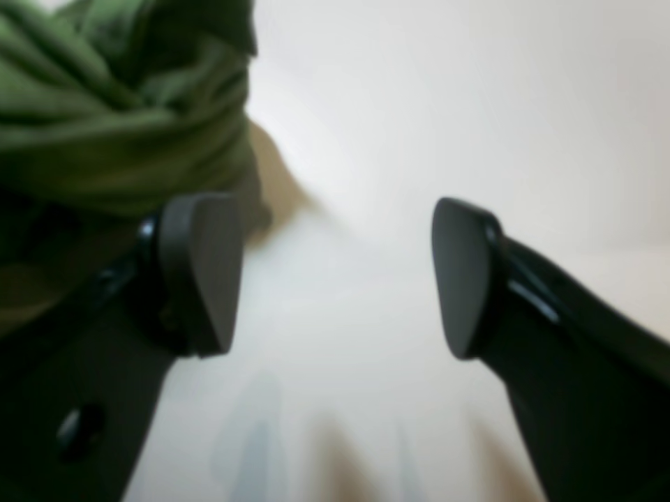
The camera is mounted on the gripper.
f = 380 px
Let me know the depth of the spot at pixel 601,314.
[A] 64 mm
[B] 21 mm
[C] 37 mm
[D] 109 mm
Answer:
A
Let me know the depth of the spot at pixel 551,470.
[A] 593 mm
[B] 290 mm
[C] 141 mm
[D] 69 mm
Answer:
D
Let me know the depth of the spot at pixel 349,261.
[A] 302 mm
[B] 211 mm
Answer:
B
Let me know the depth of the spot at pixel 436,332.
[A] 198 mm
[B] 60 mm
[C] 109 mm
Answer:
A
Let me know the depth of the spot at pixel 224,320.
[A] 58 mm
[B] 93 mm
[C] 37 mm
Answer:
B
